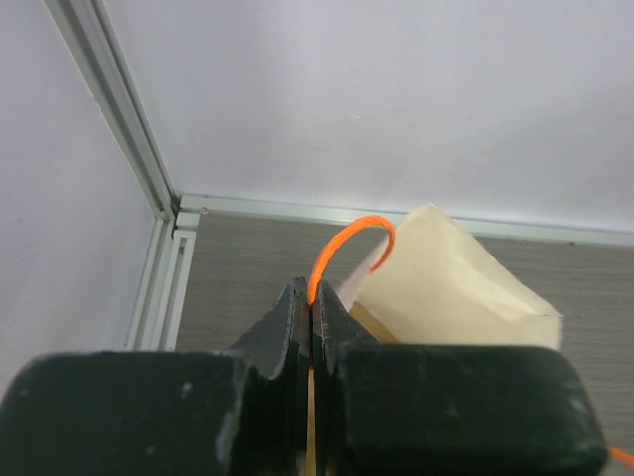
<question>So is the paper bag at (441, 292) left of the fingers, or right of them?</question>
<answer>right</answer>
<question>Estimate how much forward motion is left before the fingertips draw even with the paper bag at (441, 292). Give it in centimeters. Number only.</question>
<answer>6</answer>
